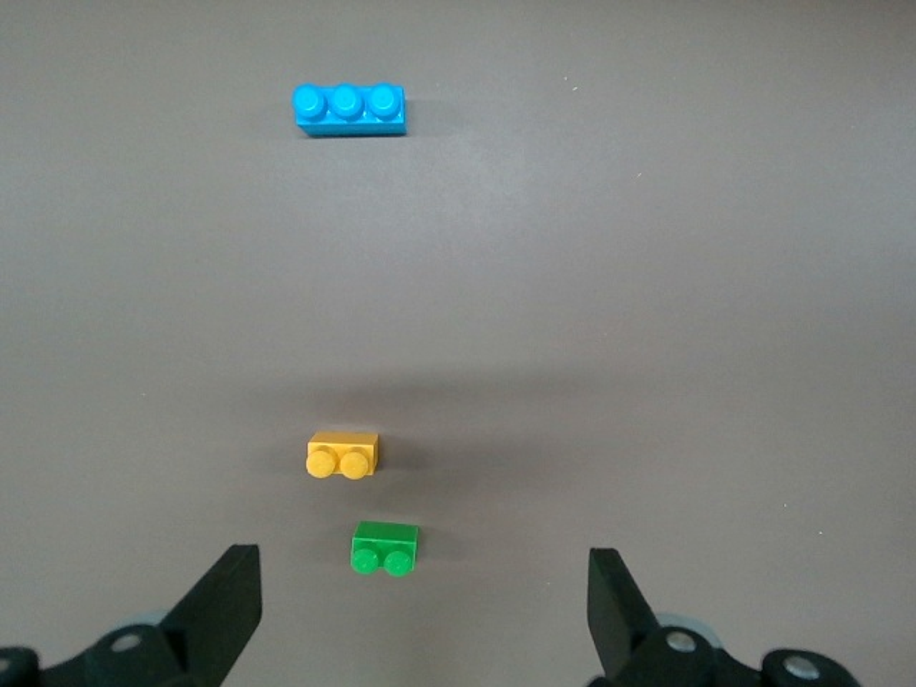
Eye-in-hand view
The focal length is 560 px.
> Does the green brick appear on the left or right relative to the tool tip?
Left.
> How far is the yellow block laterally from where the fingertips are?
96mm left.
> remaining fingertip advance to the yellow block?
348mm.
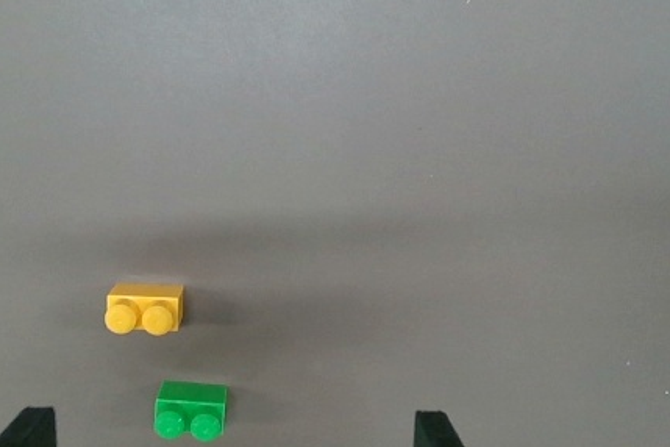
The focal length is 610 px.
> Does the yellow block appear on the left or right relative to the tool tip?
Left.
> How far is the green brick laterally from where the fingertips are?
71mm left.
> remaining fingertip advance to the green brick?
361mm.
